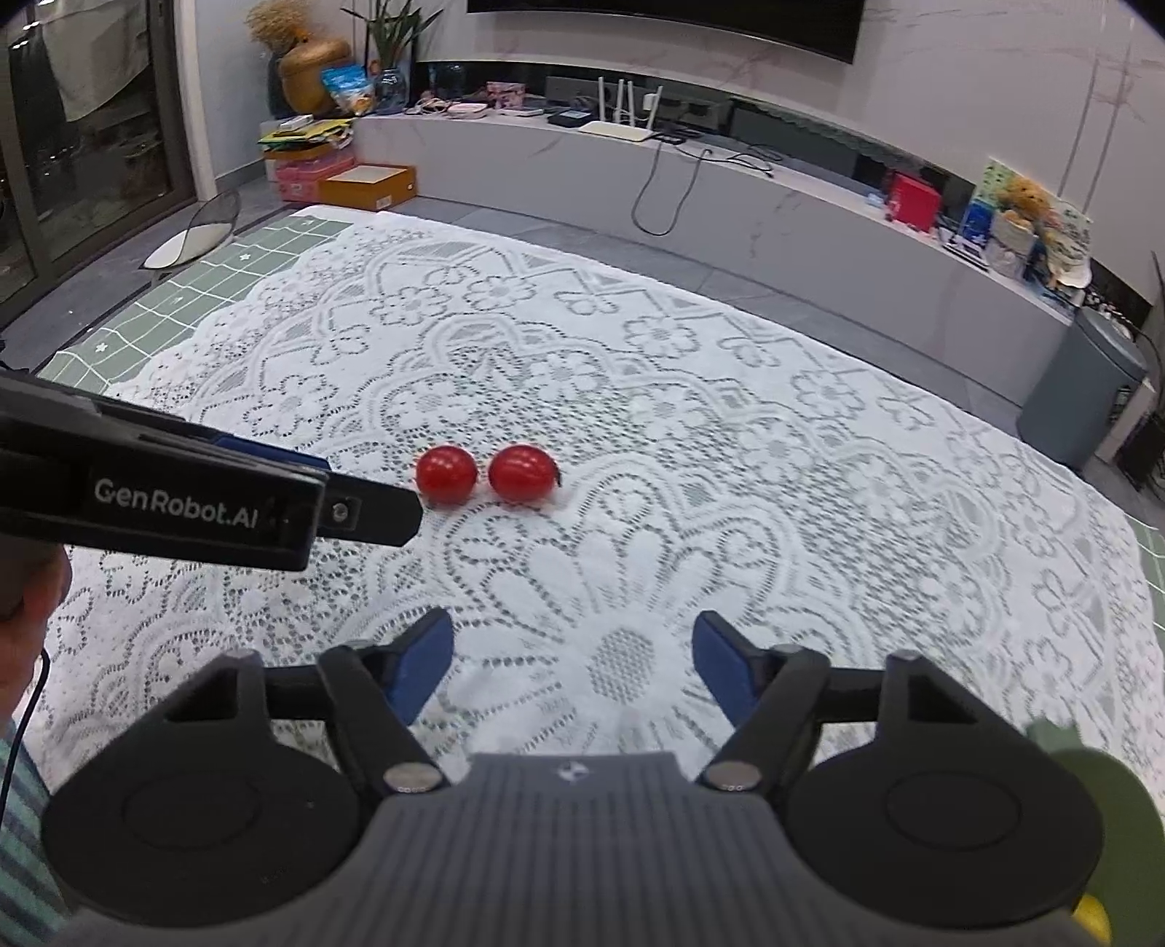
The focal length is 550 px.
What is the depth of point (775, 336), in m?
0.431
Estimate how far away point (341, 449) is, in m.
0.307
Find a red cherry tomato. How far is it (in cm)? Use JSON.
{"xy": [523, 475], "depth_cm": 27.6}
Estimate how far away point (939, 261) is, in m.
1.077
